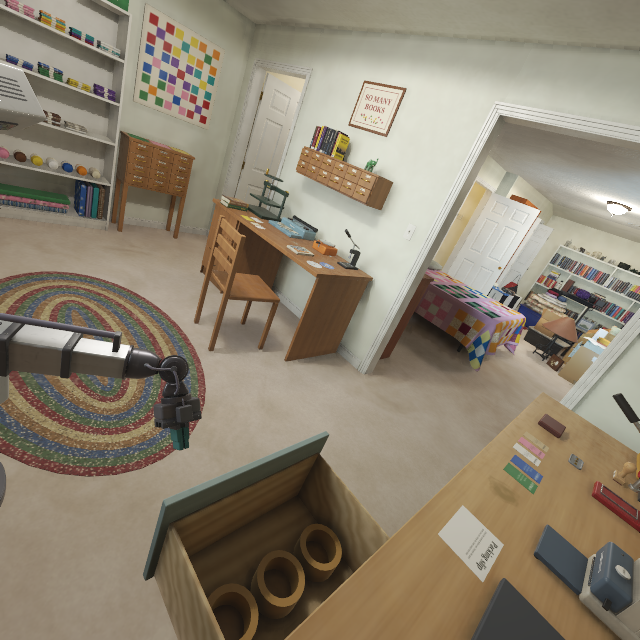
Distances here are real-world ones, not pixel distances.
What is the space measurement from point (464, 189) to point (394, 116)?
0.821 meters

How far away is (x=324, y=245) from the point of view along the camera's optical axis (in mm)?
2809

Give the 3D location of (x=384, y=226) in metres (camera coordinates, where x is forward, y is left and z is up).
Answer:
(2.679, -0.511, 0.741)

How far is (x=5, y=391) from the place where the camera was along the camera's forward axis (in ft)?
2.643

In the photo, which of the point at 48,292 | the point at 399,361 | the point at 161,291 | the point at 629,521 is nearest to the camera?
the point at 629,521

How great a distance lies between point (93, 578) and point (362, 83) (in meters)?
3.403

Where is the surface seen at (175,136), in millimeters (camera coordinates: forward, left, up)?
(3744, 1601, 2033)

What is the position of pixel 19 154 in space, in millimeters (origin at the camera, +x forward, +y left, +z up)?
(2856, 2539, 1398)

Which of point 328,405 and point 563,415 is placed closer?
point 563,415

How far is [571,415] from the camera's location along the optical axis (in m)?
1.480

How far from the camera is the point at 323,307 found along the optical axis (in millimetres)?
2550

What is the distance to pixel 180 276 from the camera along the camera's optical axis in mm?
3234

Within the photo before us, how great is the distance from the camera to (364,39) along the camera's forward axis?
2.723m

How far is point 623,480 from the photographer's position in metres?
1.111

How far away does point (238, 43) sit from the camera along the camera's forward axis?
11.980ft

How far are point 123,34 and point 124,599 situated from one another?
394.9 cm

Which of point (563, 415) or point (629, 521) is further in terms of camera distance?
point (563, 415)

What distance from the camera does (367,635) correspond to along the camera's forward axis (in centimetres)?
48.2

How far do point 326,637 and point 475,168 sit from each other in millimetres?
2498

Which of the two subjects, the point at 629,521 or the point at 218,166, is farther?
the point at 218,166

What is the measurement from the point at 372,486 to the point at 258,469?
1.355 meters

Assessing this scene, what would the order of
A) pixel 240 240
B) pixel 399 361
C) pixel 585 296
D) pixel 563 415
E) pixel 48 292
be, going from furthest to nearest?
pixel 585 296 → pixel 399 361 → pixel 48 292 → pixel 240 240 → pixel 563 415

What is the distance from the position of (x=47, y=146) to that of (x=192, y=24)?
182.2 centimetres
